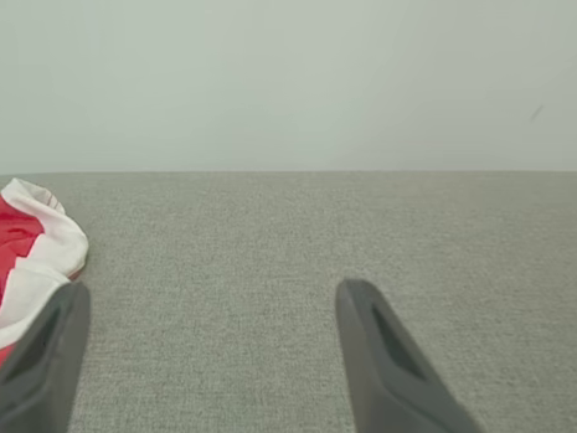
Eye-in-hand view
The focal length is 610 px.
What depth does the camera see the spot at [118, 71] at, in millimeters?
610
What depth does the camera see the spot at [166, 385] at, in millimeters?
252
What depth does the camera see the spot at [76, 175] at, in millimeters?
483
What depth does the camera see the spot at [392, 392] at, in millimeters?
87
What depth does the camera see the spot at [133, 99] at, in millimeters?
622
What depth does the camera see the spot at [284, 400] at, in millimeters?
246
